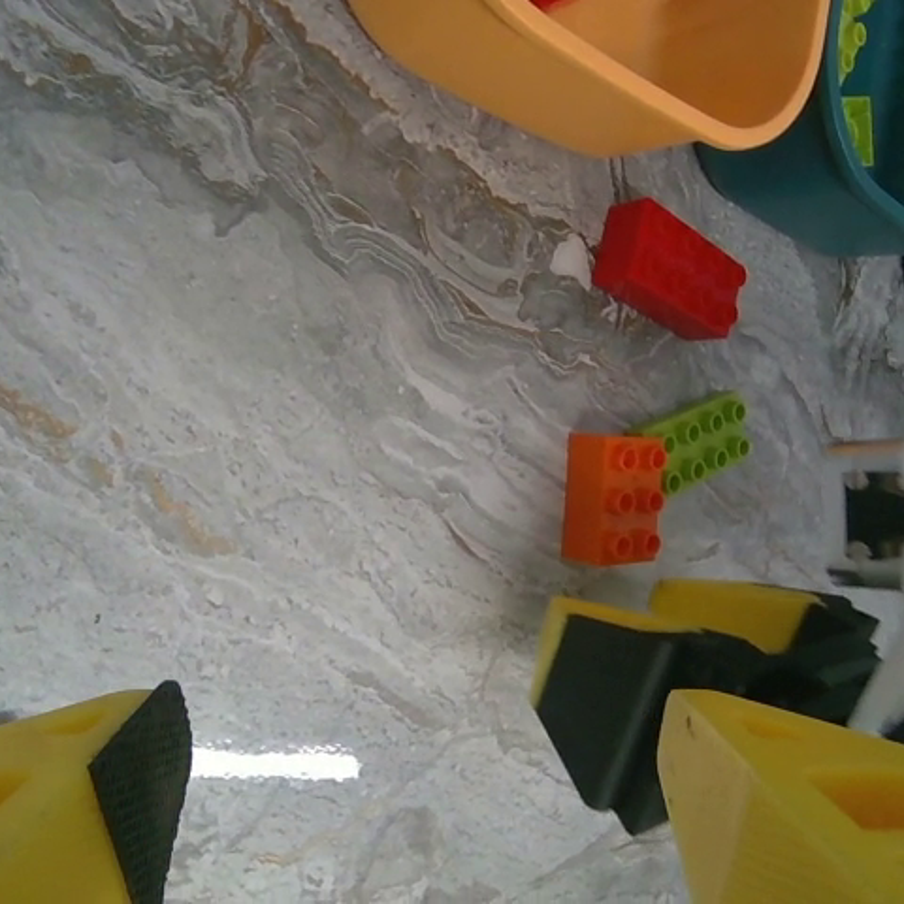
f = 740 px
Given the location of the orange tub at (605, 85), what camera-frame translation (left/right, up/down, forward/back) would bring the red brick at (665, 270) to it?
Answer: left 4.3 cm, up 2.9 cm, back 7.9 cm
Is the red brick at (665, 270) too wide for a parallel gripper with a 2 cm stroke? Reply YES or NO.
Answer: YES
